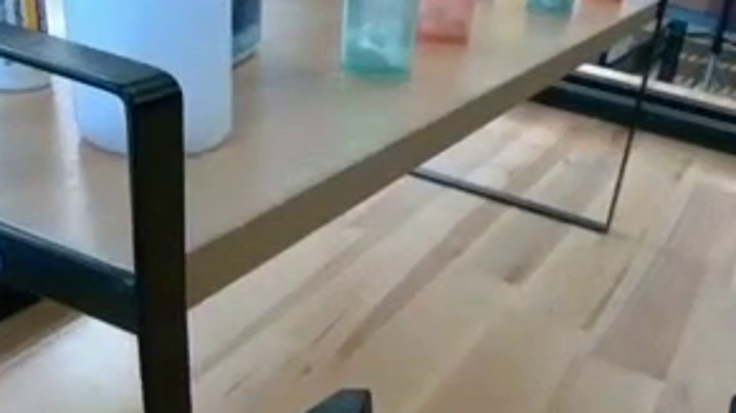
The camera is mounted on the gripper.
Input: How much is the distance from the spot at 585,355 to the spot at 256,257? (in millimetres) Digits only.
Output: 259
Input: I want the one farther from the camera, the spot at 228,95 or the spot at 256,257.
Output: spot at 228,95
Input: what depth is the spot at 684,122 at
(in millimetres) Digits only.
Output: 697
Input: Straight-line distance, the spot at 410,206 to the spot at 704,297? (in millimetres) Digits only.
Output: 189
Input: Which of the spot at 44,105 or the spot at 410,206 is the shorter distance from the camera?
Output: spot at 44,105
